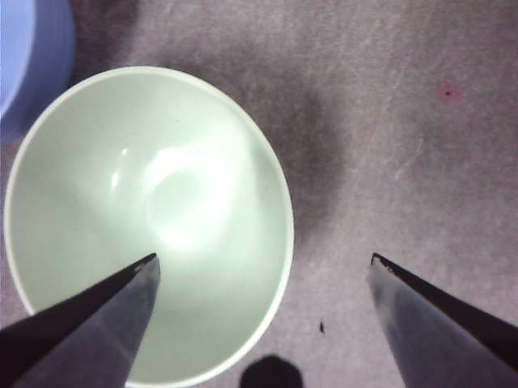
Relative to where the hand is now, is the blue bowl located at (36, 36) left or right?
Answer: Left.
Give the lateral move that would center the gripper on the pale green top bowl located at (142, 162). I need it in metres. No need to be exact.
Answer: Left by 0.07 metres.
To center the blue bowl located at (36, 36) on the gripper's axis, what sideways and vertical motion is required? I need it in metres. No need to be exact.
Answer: Left by 0.10 metres, up by 0.08 metres.
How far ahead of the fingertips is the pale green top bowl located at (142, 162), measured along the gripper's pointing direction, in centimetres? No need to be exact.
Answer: 8 centimetres.
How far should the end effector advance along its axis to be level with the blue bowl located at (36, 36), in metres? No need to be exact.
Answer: 0.07 metres.
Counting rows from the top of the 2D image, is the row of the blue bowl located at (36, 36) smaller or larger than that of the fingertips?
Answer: Smaller.
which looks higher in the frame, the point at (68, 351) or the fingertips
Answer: The fingertips.
